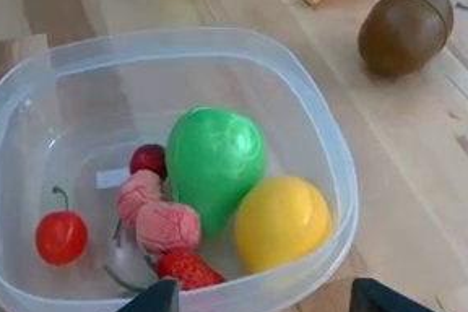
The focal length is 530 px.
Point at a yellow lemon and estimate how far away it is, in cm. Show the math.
Location: (281, 231)
Endpoints: (234, 235), (325, 204)
Apparent size = sqrt((325 - 234)^2 + (235 - 204)^2) = 96 px
Actual size: about 4.3 cm
Distance from the camera = focal length * actual size / apparent size = 530 * 4.3 / 96 = 23.7 cm
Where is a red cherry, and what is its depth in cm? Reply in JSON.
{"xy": [148, 158], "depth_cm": 26.7}
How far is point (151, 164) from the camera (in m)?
0.266
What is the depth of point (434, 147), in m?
0.314
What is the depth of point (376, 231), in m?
0.276
